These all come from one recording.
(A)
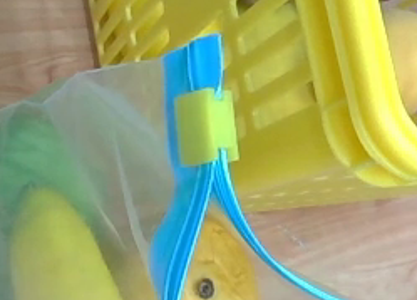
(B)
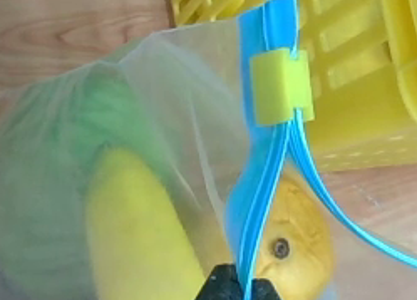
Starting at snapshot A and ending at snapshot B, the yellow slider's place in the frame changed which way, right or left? Right.
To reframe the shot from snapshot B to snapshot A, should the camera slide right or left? Right.
